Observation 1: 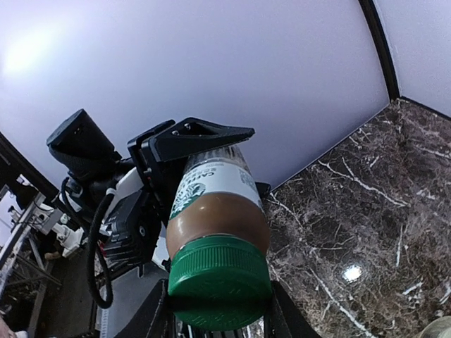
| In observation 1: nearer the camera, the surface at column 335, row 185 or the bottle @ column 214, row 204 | bottle @ column 214, row 204 |
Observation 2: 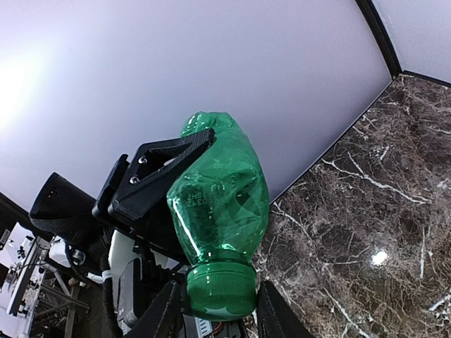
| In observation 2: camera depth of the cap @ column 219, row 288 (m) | 0.087 |
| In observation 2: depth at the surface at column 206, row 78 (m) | 0.463 |
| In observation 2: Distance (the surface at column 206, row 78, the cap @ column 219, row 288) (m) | 0.441 |
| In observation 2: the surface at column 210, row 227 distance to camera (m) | 0.106 |
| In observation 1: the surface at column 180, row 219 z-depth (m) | 0.108 |
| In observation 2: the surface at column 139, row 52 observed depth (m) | 0.408 |
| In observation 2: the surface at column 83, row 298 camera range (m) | 2.841 |
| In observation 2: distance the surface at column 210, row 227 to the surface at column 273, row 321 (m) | 0.051 |
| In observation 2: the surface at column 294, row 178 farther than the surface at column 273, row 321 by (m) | 0.563 |
